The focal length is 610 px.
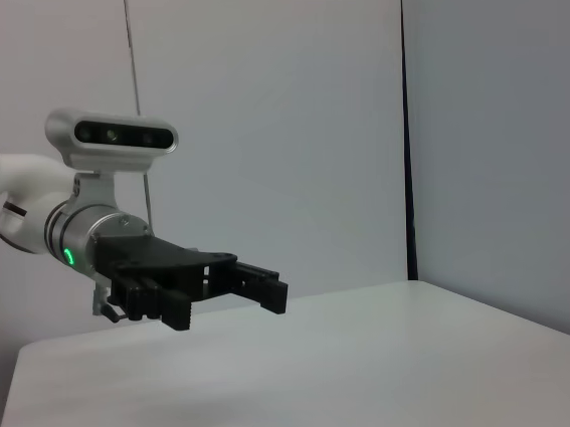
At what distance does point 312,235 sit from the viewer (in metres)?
0.908

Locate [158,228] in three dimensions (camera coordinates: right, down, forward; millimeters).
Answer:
(-170, 20, 824)

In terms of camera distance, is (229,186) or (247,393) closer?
(247,393)

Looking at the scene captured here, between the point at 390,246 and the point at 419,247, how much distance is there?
5.1cm

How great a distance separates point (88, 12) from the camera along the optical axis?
29.62 inches

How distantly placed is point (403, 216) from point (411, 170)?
74 millimetres

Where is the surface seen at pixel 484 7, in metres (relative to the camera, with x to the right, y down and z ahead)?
(0.246, -0.255, 0.759)

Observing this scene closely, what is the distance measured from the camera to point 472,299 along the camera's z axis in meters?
0.864

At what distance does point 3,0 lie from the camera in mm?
719

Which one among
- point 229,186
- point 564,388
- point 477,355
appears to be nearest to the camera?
point 564,388

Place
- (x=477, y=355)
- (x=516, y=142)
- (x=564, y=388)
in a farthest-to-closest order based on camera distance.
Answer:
(x=516, y=142), (x=477, y=355), (x=564, y=388)

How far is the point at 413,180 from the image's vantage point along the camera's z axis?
95.6 cm

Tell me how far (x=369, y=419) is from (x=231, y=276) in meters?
0.189

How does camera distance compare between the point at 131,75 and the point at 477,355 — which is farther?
the point at 131,75

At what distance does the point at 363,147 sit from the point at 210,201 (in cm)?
24.7

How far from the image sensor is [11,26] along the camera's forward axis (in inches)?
28.59

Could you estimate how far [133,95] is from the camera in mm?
785

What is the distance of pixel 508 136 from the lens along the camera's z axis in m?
0.753

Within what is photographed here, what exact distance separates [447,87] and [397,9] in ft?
0.491

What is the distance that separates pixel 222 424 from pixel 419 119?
1.861 ft

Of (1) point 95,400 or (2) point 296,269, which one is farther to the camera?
(2) point 296,269

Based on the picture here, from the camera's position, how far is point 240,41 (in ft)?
2.699

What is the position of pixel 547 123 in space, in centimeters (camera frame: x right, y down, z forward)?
(29.8, -10.3, 69.2)
